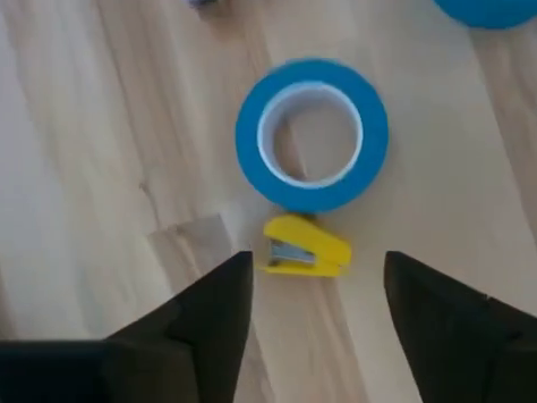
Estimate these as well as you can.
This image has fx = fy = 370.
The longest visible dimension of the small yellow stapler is 3.4 cm.
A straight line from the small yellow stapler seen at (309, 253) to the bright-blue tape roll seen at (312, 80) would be 7.1 cm long.
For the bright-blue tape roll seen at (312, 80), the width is 6.0 cm.
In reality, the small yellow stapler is 2.3 cm wide.
